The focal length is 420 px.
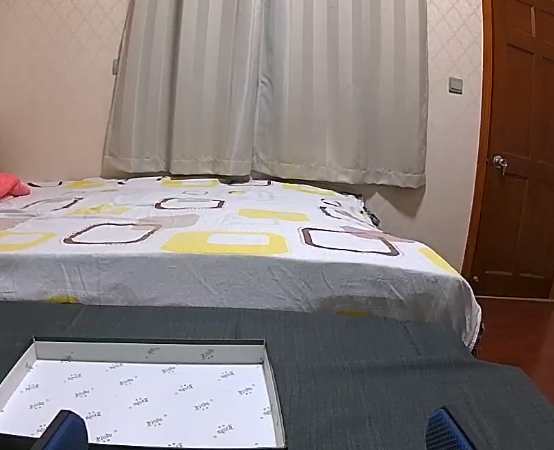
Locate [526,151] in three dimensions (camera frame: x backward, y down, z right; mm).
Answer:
(-2181, -499, 1484)

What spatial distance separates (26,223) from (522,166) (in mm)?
2487

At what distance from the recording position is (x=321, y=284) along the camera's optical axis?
77.8 centimetres

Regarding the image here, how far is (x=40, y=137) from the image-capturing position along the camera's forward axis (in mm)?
2116

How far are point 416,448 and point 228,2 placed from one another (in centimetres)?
215.2

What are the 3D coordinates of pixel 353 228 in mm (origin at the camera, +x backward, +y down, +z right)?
(-1151, 6, 210)

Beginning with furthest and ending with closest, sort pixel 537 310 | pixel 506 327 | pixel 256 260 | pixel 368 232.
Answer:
pixel 537 310 > pixel 506 327 > pixel 368 232 > pixel 256 260

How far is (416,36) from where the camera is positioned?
200.9 centimetres

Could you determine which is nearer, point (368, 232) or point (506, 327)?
point (368, 232)

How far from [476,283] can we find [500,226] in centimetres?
37.6

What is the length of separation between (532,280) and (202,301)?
7.867ft

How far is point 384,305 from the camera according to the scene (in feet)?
2.570

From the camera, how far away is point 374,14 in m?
1.978

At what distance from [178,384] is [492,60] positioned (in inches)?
95.14

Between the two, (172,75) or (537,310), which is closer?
(172,75)

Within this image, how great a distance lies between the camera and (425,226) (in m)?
2.272

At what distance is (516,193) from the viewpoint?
7.307ft

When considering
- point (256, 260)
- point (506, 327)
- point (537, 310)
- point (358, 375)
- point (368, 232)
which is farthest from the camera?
point (537, 310)

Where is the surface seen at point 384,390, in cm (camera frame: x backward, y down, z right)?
(-48.5, 20.2, 13.7)

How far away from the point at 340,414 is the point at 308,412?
37 mm

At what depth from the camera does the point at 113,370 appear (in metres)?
0.489

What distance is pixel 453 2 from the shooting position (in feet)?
6.638

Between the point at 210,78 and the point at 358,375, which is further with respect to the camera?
the point at 210,78
